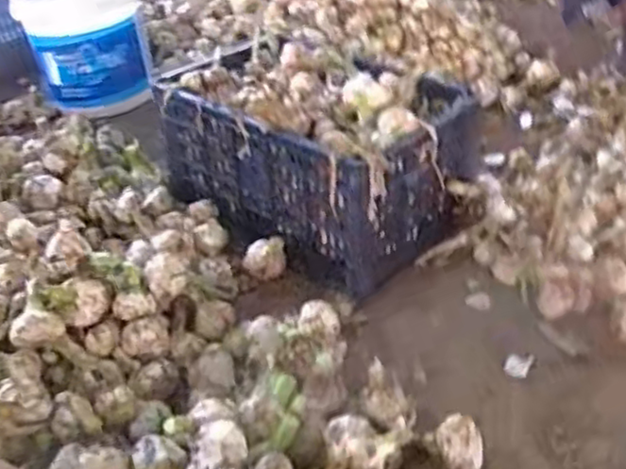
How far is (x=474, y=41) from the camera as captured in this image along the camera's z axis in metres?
1.605

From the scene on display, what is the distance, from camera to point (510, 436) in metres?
0.835

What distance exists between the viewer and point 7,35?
1669 millimetres

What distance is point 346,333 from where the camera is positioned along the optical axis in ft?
3.149

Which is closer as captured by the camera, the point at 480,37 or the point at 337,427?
the point at 337,427

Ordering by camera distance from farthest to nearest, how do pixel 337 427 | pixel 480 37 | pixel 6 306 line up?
pixel 480 37 → pixel 6 306 → pixel 337 427

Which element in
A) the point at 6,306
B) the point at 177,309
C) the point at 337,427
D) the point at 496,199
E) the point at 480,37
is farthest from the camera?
the point at 480,37

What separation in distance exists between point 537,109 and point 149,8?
1031 millimetres

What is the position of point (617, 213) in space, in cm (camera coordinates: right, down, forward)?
(45.8, -3.1, 99.7)

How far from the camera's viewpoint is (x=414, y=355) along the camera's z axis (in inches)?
36.82

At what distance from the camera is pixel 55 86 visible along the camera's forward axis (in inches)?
59.38

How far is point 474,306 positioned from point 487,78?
71.0cm

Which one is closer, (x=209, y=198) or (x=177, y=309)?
(x=177, y=309)

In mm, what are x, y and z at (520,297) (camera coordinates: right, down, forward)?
(305, 92, 983)

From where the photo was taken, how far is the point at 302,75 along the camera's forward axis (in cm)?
104.4

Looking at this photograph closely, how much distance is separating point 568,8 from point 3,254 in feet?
4.120

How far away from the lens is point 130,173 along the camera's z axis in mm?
1253

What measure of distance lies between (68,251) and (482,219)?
604 mm

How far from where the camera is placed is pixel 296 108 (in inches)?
38.32

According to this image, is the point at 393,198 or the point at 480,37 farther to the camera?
the point at 480,37

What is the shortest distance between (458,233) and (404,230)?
10.4cm

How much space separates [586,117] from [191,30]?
3.177 ft

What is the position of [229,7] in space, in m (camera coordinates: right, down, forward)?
(-0.197, -0.549, 1.659)
